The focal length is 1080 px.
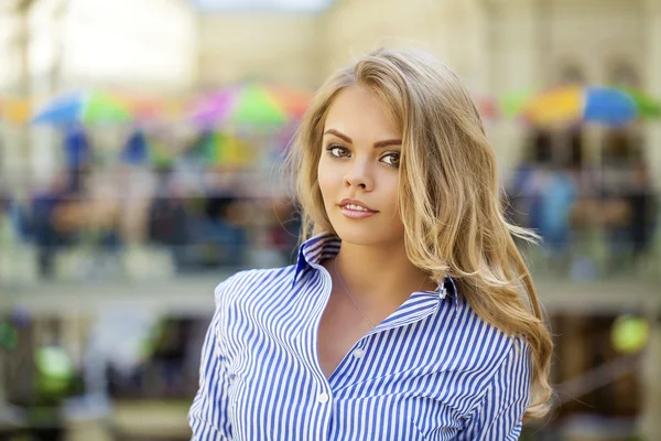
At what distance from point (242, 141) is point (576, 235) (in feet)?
28.8

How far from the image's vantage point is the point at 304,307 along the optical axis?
217cm

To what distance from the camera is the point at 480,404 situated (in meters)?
2.13

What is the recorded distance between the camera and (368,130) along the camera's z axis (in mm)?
2084

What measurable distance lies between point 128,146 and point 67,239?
6.98ft

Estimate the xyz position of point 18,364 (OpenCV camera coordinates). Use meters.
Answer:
(-5.80, 2.67, 19.97)

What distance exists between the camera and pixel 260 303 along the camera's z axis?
2.19 m

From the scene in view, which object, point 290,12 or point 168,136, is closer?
point 168,136

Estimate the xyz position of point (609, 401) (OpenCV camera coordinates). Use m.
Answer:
(5.11, 3.32, 19.69)

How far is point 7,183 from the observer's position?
14414 millimetres

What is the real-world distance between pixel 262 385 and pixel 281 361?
6 cm

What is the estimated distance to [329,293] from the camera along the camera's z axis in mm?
2154

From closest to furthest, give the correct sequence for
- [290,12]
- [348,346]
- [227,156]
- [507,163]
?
[348,346]
[227,156]
[507,163]
[290,12]

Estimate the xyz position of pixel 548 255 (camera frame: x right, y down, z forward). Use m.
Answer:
(2.85, 0.45, 14.07)

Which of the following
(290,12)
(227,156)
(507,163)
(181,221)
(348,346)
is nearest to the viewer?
(348,346)

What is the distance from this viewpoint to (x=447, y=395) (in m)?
2.06

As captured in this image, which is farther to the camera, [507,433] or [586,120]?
[586,120]

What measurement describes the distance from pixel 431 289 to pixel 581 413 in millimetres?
18952

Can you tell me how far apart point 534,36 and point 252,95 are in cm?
956

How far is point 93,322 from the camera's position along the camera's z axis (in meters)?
28.1

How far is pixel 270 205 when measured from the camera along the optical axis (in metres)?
13.4

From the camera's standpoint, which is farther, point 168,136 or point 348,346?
point 168,136

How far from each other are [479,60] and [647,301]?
9.47m
